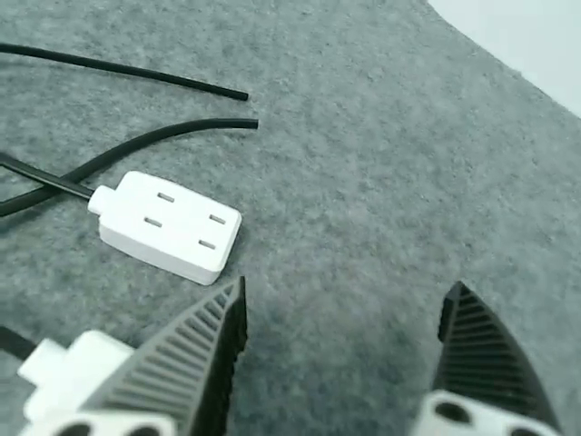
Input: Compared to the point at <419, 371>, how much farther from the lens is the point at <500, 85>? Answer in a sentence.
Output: It's 0.165 m deeper.
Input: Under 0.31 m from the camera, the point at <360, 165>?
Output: Yes.
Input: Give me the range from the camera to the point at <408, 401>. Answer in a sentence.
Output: It's roughly 0.176 m from the lens.
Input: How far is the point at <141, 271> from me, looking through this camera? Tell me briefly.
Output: Approximately 0.164 m.
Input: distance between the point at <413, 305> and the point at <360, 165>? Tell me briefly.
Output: About 0.084 m apart.
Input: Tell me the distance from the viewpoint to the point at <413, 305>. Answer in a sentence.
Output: It's 0.201 m away.
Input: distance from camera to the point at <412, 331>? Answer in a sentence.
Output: The camera is 0.194 m from the point at <412, 331>.
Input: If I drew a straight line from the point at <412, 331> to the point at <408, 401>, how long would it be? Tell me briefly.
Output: Around 0.032 m.
